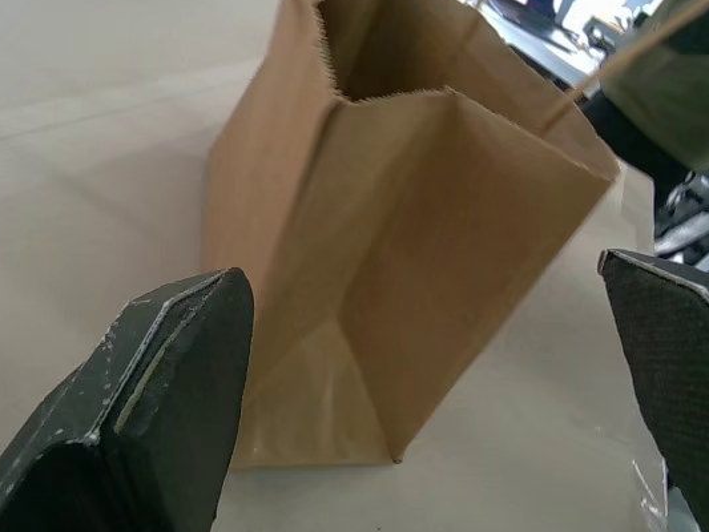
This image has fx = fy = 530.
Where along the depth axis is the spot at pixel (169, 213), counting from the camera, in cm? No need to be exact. 29 cm
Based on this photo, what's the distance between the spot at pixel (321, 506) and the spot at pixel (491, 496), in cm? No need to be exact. 8 cm
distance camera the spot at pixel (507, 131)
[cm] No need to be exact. 15 cm
